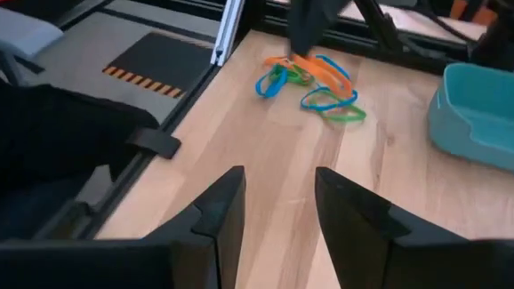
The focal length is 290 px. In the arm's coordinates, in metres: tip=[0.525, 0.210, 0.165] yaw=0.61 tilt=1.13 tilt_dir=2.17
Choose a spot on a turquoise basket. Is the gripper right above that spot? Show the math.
Turquoise basket: at (481, 114)
Going straight down, the gripper lands: below the image
Gap right in the image ≈ 0.282 m
Gap up in the image ≈ 0.207 m
Image right, in the arm's axes = (cos(yaw), sin(yaw)) = (cos(0.61), sin(0.61)) = (0.820, 0.573)
Image up, in the arm's axes = (-sin(yaw), cos(yaw)) = (-0.573, 0.820)
Move = gap right * image right + gap up * image up = 0.282 * (0.820, 0.573) + 0.207 * (-0.573, 0.820) = (0.113, 0.331) m
Target = tip + move = (0.525, 0.210) + (0.113, 0.331) = (0.638, 0.541) m
Length of the move = sqrt(0.113^2 + 0.331^2) = 0.350 m
Lined up (within 0.02 m)? 0.350 >= 0.02, so no
